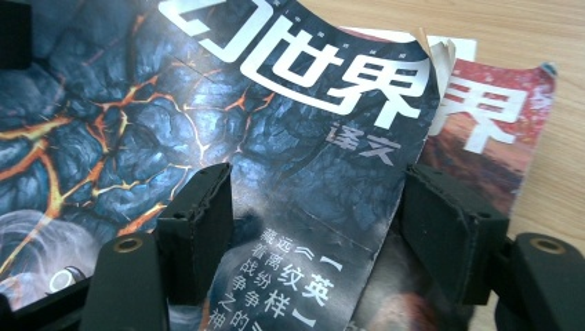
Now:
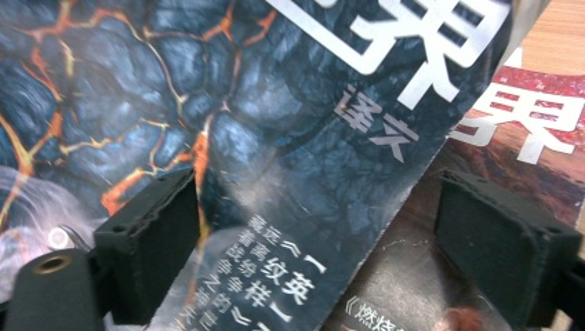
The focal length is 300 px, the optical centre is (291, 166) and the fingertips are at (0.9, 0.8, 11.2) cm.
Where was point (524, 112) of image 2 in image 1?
[473, 103]
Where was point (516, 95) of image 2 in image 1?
[467, 87]
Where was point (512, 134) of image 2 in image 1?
[461, 124]
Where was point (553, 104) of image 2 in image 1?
[499, 96]
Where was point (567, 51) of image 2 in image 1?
[518, 46]
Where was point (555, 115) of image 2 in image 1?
[500, 106]
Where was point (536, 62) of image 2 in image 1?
[488, 56]
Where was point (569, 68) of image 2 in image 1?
[517, 62]
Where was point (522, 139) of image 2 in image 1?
[469, 130]
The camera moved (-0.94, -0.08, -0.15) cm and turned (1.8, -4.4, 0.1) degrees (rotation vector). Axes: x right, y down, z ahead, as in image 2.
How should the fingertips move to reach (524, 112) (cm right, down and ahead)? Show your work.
Match in image 1: (473, 103)
Lens distortion: small, but the parallax is too slight for a reliable depth
Depth by eye ≈ 12.6 cm
Right of the camera = (x − centre x) × depth / focal length = (524 − 291) × 12.6 / 300 = 9.8 cm
Down from the camera = (y − centre y) × depth / focal length = (112 − 166) × 12.6 / 300 = -2.3 cm
Offset = (right, down, depth) − fingertips = (9.8, -2.3, 12.6) − (0.9, 0.8, 11.2) = (8.9, -3.1, 1.4) cm
Is that point where the fingertips would close? no
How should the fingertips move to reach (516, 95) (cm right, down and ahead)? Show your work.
Match in image 1: (467, 87)
Lens distortion: small
Corrected for the turn = (467, 87) rotated by (-1.8, 4.4, -0.1) degrees = (498, 93)
Shift in x = 498 − 516 = -18 px
Pixels from centre = 498 − 291 = 207 px
Depth = (focal length × move right − pixels from centre × move ahead) / shift = (300 × (-0.94) − 207 × (-0.15)) / (-18) = (-282 − (-31.05)) / (-18) = -250.95 / (-18) = 13.9 cm
Right of the camera ≈ 10.6 cm
Down from the camera ≈ -3.3 cm
Offset = (right, down, depth) − fingertips = (10.6, -3.3, 13.9) − (0.9, 0.8, 11.2) = (9.7, -4.1, 2.7) cm
Is that point where the fingertips would close? no
